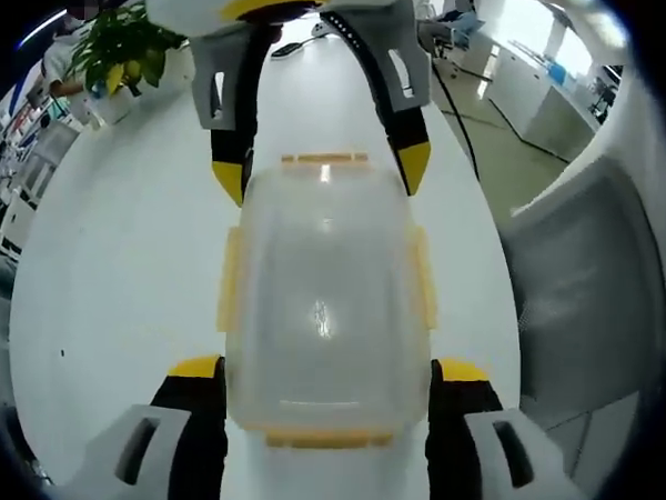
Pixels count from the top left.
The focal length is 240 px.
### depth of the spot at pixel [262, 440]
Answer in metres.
The camera is 0.136 metres from the spot at pixel [262, 440].

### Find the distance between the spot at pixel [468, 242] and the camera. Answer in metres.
I'd estimate 0.213 metres.

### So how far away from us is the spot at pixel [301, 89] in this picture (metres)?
0.335 metres or so.

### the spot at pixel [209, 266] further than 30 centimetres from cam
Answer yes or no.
no

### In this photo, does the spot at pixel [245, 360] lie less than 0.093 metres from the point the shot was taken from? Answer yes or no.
no

